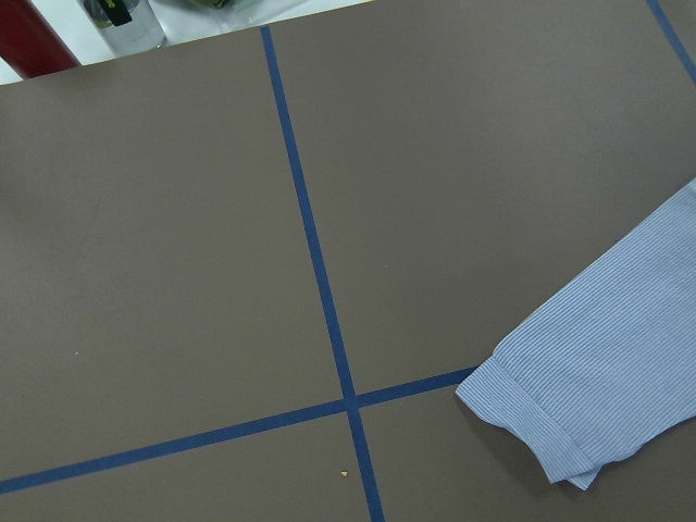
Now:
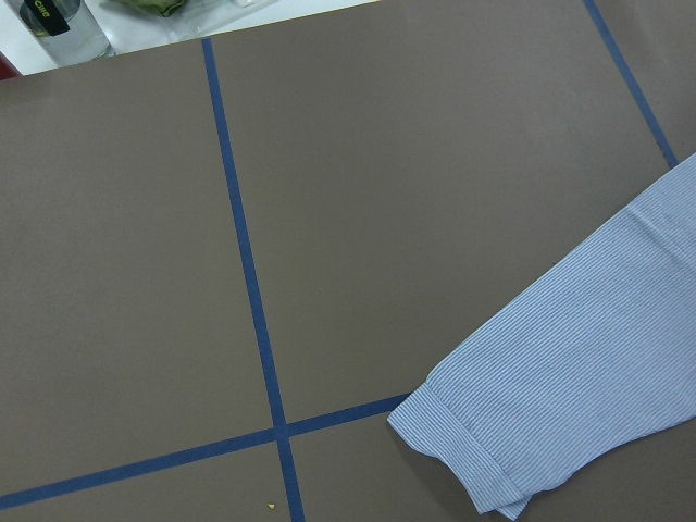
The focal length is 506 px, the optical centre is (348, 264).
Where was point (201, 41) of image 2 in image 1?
[260, 30]
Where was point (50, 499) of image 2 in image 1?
[129, 467]
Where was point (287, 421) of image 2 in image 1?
[356, 393]
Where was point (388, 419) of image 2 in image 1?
[456, 391]
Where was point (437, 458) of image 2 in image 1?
[507, 429]
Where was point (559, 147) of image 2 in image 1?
[618, 127]
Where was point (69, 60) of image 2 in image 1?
[127, 50]
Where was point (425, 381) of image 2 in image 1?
[492, 355]
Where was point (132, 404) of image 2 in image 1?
[205, 376]
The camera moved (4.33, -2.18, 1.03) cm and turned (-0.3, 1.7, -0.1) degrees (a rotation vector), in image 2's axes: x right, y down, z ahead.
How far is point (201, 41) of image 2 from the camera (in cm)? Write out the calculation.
Match in image 1: (260, 30)
Lens distortion: small
Without the rotation = (260, 30) rotated by (0.3, -1.7, 0.1) degrees = (245, 25)
Disparity in x = 245 - 201 = 44 px
Pixels from centre = 245 - 348 = -103 px
Depth = (focal length · move right - pixels from centre · move ahead) / disparity = (506 · 4.33 - (-103) · 1.03) / 44 = (2190.98 - (-106.09)) / 44 = 2297.07 / 44 = 52.2 cm
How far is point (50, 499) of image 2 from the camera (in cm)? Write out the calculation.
Match in image 1: (129, 467)
Lens distortion: small
Without the rotation = (129, 467) rotated by (0.3, -1.7, 0.1) degrees = (111, 466)
Disparity in x = 111 - 50 = 61 px
Pixels from centre = 111 - 348 = -237 px
Depth = (focal length · move right - pixels from centre · move ahead) / disparity = (506 · 4.33 - (-237) · 1.03) / 61 = (2190.98 - (-244.11)) / 61 = 2435.09 / 61 = 39.9 cm
